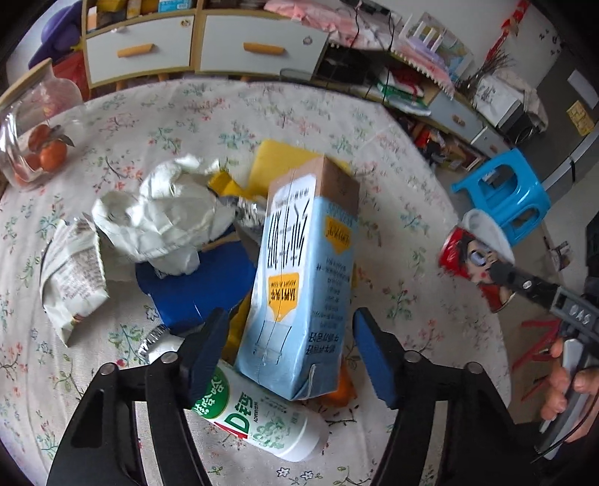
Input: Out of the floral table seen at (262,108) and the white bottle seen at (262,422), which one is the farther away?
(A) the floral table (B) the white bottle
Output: A
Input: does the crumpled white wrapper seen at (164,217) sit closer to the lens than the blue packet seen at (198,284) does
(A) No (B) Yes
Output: B
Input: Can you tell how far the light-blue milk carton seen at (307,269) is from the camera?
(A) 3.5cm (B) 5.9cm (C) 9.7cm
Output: C
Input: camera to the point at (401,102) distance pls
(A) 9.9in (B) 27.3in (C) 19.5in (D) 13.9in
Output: B
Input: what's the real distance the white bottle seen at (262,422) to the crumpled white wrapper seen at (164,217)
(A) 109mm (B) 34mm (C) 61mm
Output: A
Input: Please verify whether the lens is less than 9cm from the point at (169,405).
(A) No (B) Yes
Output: B
